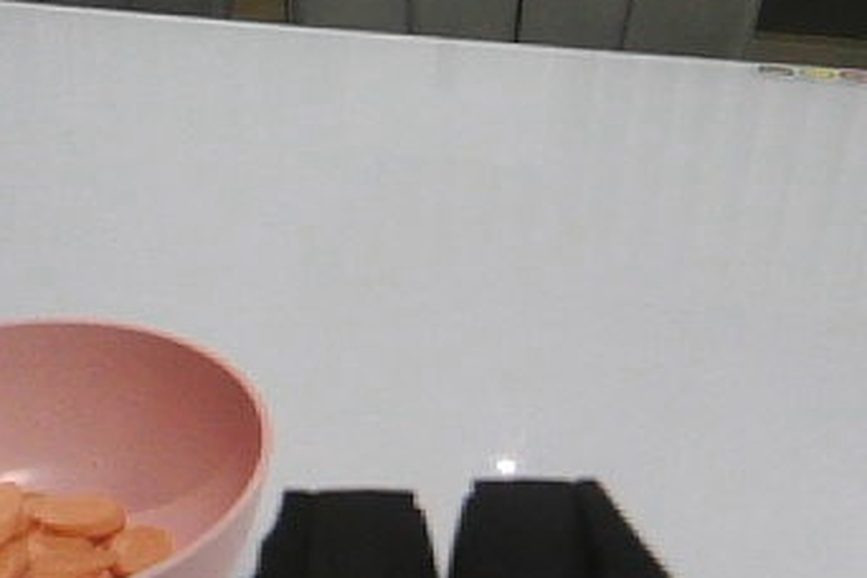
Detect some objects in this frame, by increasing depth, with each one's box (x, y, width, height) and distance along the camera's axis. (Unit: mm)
- orange carrot slice: [23, 527, 73, 28], 375 mm
- orange carrot slice: [106, 525, 69, 53], 376 mm
- orange carrot slice: [30, 494, 97, 46], 384 mm

